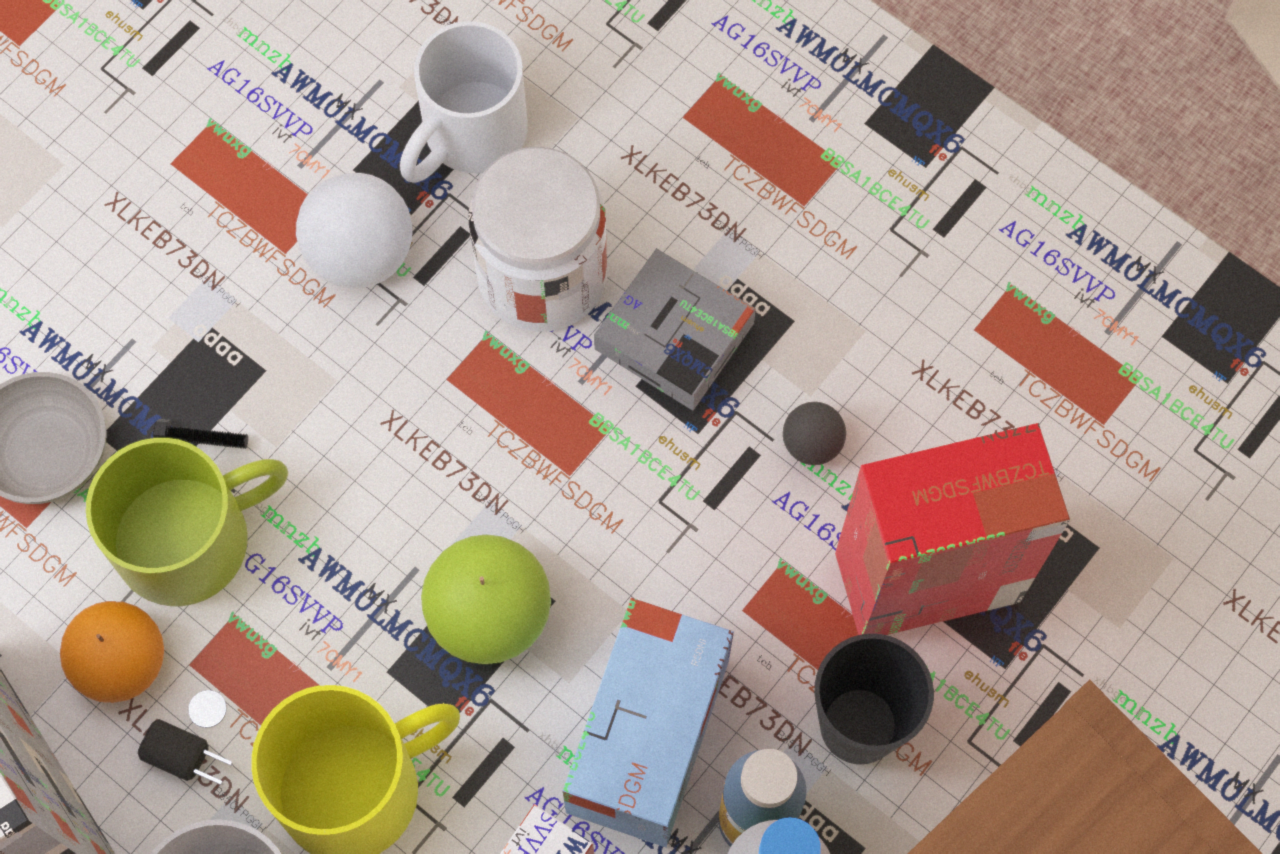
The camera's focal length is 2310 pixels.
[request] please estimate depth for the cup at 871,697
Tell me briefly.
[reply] Roughly 4.6 ft from the viewpoint.
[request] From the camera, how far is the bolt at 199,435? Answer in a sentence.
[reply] That's 4.8 ft.
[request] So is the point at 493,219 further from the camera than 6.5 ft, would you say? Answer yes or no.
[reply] no
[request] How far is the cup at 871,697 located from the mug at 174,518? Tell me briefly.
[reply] Roughly 1.5 ft in a straight line.
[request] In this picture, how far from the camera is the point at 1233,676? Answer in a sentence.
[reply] Its depth is about 4.6 ft.
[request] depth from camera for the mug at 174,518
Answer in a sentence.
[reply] The camera is 4.7 ft from the mug at 174,518.
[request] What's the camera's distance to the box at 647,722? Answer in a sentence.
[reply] That's 4.4 ft.
